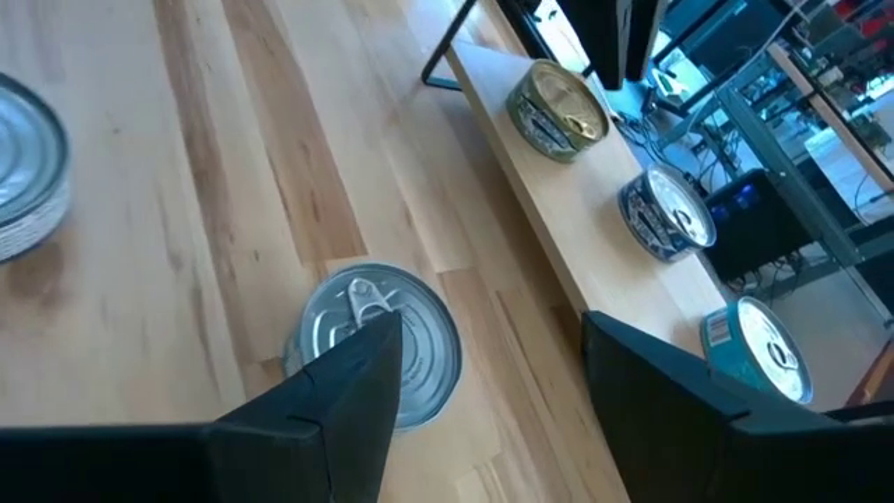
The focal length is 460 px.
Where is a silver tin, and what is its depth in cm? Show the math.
Pixel: (665, 214)
Edge pixels: (639, 175), (691, 253)
Apparent size = sqrt((691 - 639)^2 + (253 - 175)^2) = 94 px
Actual size: about 7.9 cm
Depth = focal length * actual size / apparent size = 460 * 7.9 / 94 = 38.7 cm
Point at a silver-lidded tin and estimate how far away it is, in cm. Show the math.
Pixel: (32, 133)
Edge pixels: (34, 95), (34, 246)
Apparent size = 246 - 95 = 151 px
Actual size: about 6.3 cm
Depth = focal length * actual size / apparent size = 460 * 6.3 / 151 = 19.2 cm
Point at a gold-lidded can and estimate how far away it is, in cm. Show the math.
Pixel: (560, 118)
Edge pixels: (523, 79), (590, 146)
Apparent size = sqrt((590 - 523)^2 + (146 - 79)^2) = 95 px
Actual size: about 7.6 cm
Depth = focal length * actual size / apparent size = 460 * 7.6 / 95 = 36.8 cm
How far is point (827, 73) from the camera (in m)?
2.511
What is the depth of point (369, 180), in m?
0.314
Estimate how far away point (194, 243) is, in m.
0.226
